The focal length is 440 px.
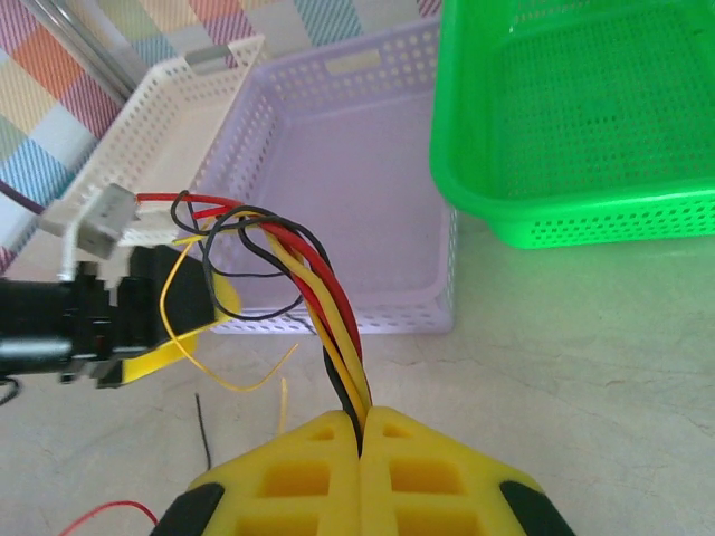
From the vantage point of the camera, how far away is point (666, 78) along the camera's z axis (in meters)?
0.40

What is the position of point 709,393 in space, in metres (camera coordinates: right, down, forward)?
(0.220, 0.076, 0.267)

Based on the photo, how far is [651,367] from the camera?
0.28 meters

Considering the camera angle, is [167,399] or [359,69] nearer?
[167,399]

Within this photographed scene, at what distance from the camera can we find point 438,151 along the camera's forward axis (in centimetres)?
32.4

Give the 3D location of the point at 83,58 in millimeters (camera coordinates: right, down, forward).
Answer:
(-493, -387, 797)

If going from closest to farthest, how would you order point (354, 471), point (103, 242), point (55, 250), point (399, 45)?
point (354, 471)
point (103, 242)
point (399, 45)
point (55, 250)

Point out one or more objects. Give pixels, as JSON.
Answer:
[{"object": "cables", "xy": [335, 325]}]

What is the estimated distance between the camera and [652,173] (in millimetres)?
352

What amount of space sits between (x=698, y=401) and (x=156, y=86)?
2.400ft

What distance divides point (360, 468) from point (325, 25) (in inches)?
27.59

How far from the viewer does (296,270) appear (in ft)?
0.34

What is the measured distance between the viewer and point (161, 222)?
47.9 cm

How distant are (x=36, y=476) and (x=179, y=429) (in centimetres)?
16.7

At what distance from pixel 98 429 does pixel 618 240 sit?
0.49 metres

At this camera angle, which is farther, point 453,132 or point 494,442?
point 453,132

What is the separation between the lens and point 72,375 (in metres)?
0.27

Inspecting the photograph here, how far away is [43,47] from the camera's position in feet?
2.43
